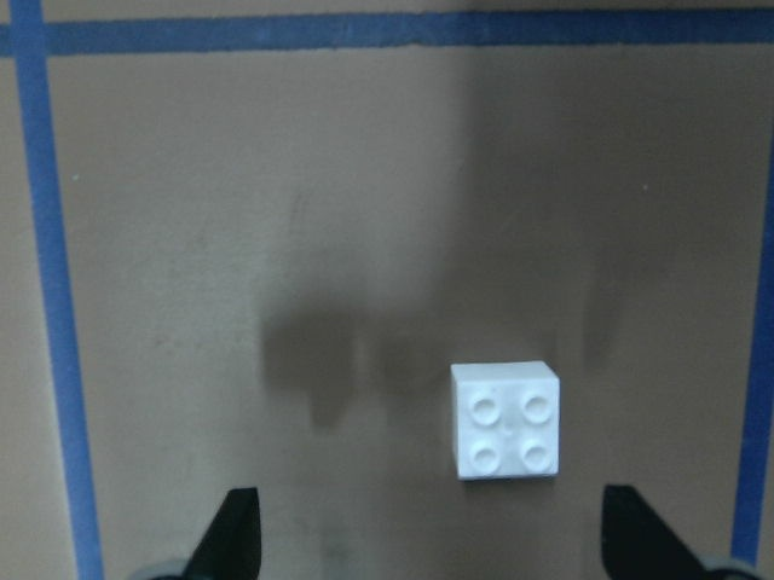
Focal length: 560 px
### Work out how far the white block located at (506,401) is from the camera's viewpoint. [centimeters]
17.1 centimeters

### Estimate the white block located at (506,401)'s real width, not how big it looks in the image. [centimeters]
3.1 centimeters

